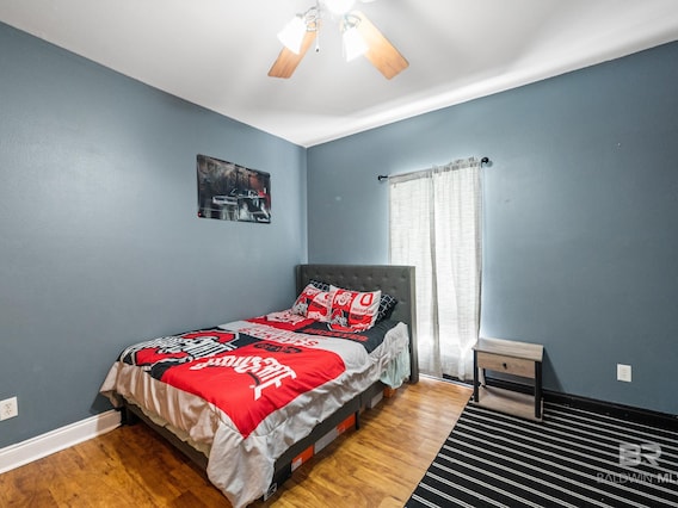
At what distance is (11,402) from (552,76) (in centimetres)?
449

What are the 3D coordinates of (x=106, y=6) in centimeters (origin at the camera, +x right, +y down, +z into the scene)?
(-132, -141, 167)

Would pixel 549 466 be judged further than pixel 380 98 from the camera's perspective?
No

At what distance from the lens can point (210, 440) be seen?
4.63 feet

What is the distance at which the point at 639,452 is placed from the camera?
1874 millimetres

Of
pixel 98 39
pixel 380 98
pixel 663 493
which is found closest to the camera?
pixel 663 493

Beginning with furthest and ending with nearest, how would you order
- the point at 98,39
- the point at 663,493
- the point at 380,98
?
the point at 380,98, the point at 98,39, the point at 663,493

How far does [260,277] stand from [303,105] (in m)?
1.84

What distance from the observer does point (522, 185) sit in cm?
259

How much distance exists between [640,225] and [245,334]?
3110 millimetres

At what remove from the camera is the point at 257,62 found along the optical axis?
2.19 metres

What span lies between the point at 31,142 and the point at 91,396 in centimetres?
177

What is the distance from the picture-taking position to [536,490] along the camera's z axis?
158 cm

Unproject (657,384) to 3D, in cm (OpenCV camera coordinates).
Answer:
(224, 92, 214)

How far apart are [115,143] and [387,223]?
2.52 meters

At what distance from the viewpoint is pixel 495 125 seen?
2697 millimetres

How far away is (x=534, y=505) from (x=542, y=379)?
1276 mm

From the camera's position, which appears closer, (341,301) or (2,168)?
(2,168)

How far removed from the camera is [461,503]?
1.51m

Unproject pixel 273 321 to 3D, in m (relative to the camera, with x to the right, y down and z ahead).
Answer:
(-0.65, 0.67, 2.98)

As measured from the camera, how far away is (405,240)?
3143 mm

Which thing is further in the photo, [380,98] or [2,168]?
[380,98]

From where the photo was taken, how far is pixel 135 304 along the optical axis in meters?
2.33
